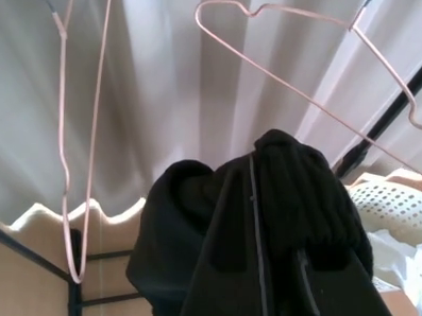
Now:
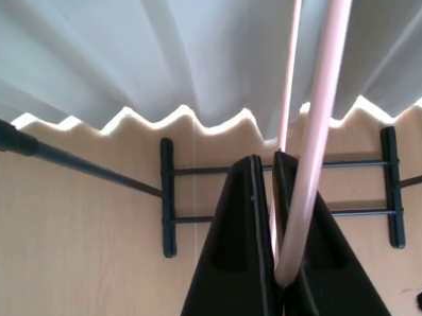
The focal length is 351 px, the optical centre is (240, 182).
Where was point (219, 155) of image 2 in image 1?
[122, 240]
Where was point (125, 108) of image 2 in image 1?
[36, 204]
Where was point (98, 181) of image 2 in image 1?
[3, 275]
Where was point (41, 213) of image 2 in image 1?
out of view
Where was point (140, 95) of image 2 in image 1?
[49, 187]
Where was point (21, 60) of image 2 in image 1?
out of view
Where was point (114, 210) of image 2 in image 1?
[18, 301]
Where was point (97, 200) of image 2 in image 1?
[0, 294]
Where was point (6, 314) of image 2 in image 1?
out of view
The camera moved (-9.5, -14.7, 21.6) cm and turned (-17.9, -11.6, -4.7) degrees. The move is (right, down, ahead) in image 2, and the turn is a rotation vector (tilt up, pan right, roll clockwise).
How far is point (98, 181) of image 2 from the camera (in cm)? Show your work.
Same point in image 1: (3, 275)
Lens distortion: small
Without the rotation = (3, 275) rotated by (17.9, 11.6, 4.7) degrees = (98, 145)
Shift in y = 145 - 181 = -36 px
Pixels from centre = 145 - 182 = -37 px
Depth = (focal length · move down - pixels from centre · move ahead) / shift = (351 · (-14.7) - (-37) · 21.6) / (-36) = (-5159.7 - (-799.2)) / (-36) = -4360.5 / (-36) = 121.1 cm
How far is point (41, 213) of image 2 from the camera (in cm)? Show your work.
Same point in image 1: out of view, so can't triangulate
Depth ≈ 121.7 cm
